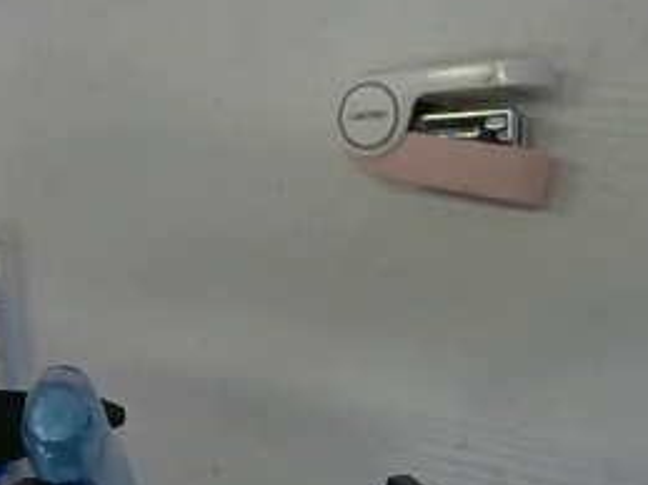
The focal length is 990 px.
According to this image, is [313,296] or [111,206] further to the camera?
[111,206]

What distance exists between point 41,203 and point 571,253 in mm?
228

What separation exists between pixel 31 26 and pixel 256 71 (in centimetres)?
12.1

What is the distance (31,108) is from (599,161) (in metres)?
0.243

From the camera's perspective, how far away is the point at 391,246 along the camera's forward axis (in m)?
0.339

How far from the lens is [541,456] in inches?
12.25

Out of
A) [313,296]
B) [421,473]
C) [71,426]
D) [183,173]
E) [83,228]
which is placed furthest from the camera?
[83,228]

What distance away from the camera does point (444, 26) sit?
33.2cm

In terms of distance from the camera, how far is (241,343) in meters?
0.369

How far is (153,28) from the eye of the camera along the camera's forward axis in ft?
1.286

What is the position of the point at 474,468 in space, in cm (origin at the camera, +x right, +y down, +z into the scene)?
(4.9, 7.4, 32.2)

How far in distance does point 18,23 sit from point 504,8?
0.716 ft

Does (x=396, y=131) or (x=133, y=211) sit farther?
(x=133, y=211)

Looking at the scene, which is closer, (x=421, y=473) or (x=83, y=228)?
(x=421, y=473)

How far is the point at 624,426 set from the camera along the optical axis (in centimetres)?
30.0

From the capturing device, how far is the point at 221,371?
373mm

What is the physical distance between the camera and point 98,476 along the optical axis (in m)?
0.148

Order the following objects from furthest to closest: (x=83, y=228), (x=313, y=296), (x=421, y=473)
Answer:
(x=83, y=228) → (x=313, y=296) → (x=421, y=473)

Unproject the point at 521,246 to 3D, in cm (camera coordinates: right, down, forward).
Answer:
(6.1, 0.2, 31.7)

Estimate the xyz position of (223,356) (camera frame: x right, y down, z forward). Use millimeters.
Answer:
(-38, 44, 373)

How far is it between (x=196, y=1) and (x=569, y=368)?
0.637ft

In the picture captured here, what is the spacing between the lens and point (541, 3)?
31.7 cm

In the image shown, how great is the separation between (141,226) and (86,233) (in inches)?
1.20
